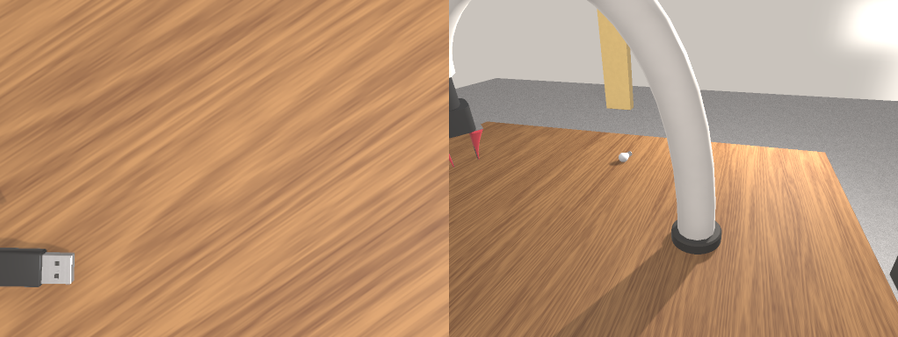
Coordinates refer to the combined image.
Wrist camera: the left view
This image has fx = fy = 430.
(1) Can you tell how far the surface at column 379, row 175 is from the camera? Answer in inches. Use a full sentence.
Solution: Relative to the camera, the surface at column 379, row 175 sits at a depth of 7.5 inches.
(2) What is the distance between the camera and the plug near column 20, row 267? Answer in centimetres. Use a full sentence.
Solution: In camera coordinates, the plug near column 20, row 267 has a depth of 18.2 centimetres.
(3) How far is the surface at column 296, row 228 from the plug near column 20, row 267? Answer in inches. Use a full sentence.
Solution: From the surface at column 296, row 228 to the plug near column 20, row 267 it is 4.6 inches.
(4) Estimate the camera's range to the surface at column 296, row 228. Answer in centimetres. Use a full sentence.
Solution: The surface at column 296, row 228 appears at a camera distance of 19.1 centimetres.
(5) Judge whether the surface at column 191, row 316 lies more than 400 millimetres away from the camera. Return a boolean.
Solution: false
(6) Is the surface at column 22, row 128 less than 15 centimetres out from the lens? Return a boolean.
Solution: false
